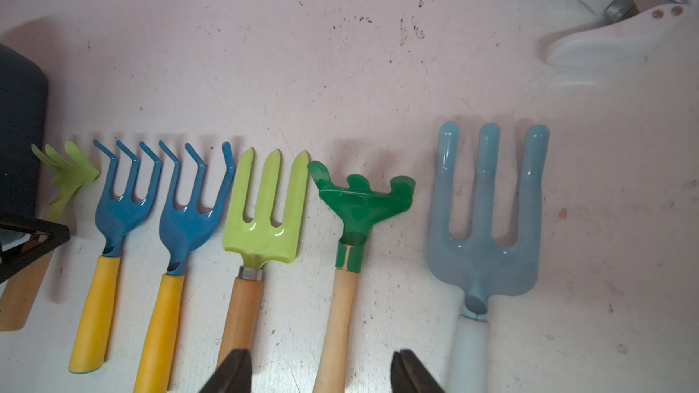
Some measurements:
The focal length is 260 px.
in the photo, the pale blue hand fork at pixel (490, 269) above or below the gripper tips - above
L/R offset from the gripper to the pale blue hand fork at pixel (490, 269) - 4 inches to the right
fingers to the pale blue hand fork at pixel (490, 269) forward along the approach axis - 3 inches
